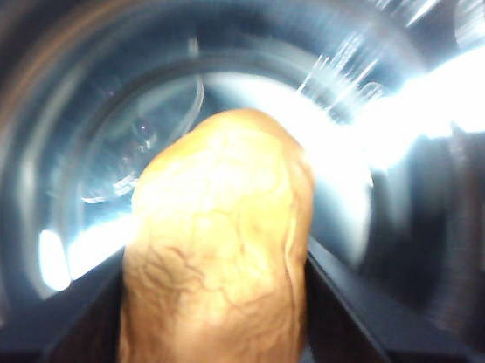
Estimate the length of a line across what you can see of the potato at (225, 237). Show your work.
Actual size: about 4.1 cm
Edges: (137, 233), (306, 242)
Apparent size = sqrt((306 - 137)^2 + (242 - 233)^2) = 169 px
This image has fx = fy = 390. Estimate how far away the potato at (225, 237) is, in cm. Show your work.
Depth = focal length * actual size / apparent size = 390 * 4.1 / 169 = 9.5 cm
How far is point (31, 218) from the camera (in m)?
0.155
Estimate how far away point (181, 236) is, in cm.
8.9
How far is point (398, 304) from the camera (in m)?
0.084
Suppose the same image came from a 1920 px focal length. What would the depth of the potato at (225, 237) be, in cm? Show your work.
Depth = focal length * actual size / apparent size = 1920 * 4.1 / 169 = 46.6 cm
